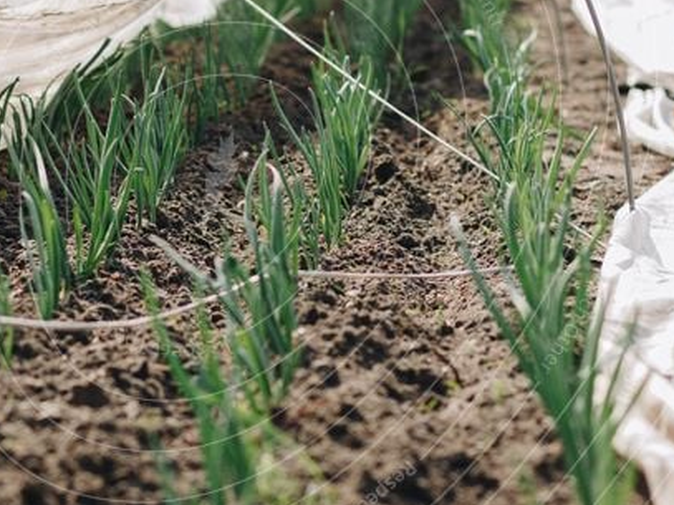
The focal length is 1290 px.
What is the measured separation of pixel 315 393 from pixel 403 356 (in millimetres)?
284

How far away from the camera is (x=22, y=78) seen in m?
3.62

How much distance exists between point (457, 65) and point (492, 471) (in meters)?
2.18

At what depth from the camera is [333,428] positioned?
2.44 metres

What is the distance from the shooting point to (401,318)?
9.60ft

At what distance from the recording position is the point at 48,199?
267 centimetres

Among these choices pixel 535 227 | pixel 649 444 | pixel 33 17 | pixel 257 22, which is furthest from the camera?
pixel 257 22

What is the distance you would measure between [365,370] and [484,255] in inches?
30.3

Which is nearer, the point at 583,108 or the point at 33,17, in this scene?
the point at 33,17

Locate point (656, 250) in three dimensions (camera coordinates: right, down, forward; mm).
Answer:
(768, -5, 3203)

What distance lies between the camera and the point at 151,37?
392 centimetres

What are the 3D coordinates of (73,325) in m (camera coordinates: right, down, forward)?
(-0.53, 0.15, 2.59)

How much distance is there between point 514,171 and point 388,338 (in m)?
0.57

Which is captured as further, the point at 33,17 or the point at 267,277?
the point at 33,17

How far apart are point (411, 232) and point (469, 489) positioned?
116 centimetres

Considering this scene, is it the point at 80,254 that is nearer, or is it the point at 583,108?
the point at 80,254

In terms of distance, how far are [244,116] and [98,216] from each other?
1295 millimetres

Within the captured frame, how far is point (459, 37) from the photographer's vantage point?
189 inches

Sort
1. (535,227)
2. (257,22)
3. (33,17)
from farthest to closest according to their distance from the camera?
(257,22) > (33,17) > (535,227)

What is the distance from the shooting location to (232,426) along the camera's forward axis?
2.14 m

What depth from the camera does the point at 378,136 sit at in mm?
3999

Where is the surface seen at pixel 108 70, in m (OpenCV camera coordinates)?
(-0.64, -0.51, 3.56)

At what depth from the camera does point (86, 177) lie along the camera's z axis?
2991mm
